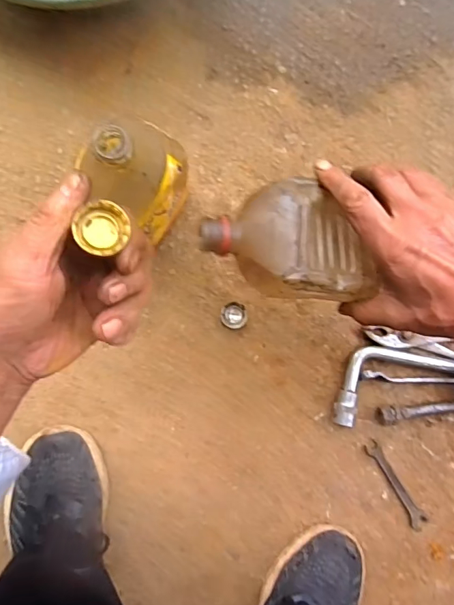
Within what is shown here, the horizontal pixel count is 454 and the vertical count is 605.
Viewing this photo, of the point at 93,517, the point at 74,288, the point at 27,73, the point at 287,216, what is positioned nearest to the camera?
the point at 74,288

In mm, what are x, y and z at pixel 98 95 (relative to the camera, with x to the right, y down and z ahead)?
(-150, -242, 525)

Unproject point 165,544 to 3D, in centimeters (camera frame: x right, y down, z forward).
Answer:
(-7.2, 28.1, 52.0)

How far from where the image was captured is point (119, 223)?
258 mm

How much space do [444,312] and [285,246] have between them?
0.118 meters

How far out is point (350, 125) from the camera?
0.541 metres

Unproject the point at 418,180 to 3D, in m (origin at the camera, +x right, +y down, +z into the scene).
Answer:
(0.146, -0.092, 0.341)

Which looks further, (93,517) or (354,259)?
(93,517)

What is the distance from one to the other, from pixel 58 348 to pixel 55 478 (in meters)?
0.245

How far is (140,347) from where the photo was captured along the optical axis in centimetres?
52.6

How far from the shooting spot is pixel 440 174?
54.7 cm

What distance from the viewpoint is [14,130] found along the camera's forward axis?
20.61 inches

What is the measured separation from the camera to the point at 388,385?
21.20 inches

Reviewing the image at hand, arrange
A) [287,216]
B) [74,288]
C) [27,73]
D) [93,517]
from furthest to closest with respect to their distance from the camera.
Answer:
1. [27,73]
2. [93,517]
3. [287,216]
4. [74,288]

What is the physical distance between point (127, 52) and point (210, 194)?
0.634ft

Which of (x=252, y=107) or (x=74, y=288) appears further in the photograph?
(x=252, y=107)

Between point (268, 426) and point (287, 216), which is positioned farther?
point (268, 426)

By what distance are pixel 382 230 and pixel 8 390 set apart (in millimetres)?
269

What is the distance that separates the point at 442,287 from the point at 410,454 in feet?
1.039

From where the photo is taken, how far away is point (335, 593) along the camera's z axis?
1.591 ft

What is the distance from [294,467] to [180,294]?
0.245m

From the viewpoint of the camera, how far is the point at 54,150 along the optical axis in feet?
1.716

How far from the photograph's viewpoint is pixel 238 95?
1.747 feet
